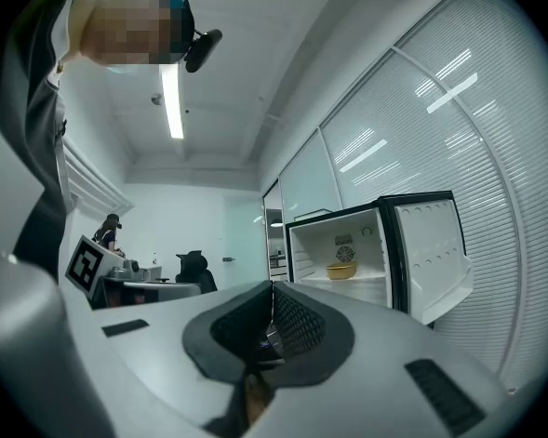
**Question:** Is the container at pixel (x=342, y=270) at less than 1 metre from the camera?
**Answer:** yes

**Question:** Give me the depth of the spot at pixel (x=180, y=173).
**Answer:** roughly 2.54 metres

